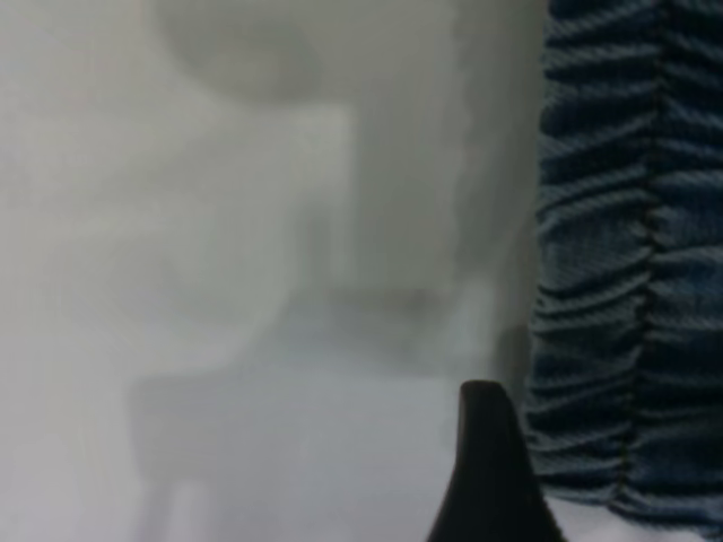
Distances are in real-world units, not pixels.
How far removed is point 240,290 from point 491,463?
0.06m

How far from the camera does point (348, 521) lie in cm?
14.7

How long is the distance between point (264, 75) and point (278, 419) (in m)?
0.07

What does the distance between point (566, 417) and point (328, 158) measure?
0.07 meters

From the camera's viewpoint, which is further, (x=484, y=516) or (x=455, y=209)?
(x=455, y=209)

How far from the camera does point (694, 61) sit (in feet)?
0.37

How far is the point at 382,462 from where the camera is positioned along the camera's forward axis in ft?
0.47

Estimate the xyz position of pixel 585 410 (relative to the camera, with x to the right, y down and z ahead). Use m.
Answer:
(0.040, 0.024, 0.129)

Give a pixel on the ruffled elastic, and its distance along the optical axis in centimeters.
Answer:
(623, 260), 12.1 centimeters

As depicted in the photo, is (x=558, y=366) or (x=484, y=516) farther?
(x=558, y=366)

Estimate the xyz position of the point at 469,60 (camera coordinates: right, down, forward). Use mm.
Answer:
(18, -38, 122)

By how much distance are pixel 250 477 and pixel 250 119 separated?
0.07 metres

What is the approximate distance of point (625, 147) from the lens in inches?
4.61

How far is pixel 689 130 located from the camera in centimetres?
11.5

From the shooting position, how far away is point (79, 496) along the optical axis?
0.14m

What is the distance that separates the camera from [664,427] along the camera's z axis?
128mm

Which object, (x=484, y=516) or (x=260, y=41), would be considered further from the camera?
(x=260, y=41)

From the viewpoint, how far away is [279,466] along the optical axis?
0.467 ft
